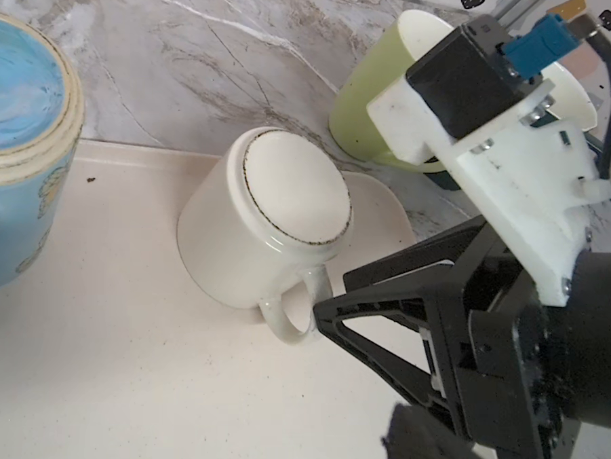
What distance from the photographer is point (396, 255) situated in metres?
0.252

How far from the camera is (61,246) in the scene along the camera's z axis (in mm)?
247

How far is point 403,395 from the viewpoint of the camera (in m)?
0.234

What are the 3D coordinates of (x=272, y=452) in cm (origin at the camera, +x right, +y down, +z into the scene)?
(-2.2, 11.8, 28.1)

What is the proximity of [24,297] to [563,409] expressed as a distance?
23.7cm

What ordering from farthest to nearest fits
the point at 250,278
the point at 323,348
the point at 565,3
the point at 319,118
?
the point at 565,3, the point at 319,118, the point at 323,348, the point at 250,278

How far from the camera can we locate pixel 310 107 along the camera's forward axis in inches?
17.23

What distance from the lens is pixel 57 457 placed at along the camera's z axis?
210 mm

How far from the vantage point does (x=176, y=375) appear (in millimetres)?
263

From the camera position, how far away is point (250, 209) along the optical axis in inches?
9.43

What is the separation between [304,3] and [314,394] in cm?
38.6

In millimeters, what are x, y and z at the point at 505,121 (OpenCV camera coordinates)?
(62, -35, 176)

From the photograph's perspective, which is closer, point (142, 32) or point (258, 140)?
point (258, 140)

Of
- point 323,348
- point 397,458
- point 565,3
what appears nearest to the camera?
point 397,458

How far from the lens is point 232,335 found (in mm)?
294

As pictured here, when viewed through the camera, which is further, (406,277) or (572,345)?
(406,277)

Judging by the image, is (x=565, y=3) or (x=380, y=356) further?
(x=565, y=3)

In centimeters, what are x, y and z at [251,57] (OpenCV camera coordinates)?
(-5.1, -15.1, 42.2)

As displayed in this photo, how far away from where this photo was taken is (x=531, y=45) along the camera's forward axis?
17.3 cm

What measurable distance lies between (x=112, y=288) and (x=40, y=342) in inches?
1.95

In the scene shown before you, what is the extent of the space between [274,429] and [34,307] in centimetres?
15.4

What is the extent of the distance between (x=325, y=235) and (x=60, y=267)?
152 millimetres

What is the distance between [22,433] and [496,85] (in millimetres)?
243
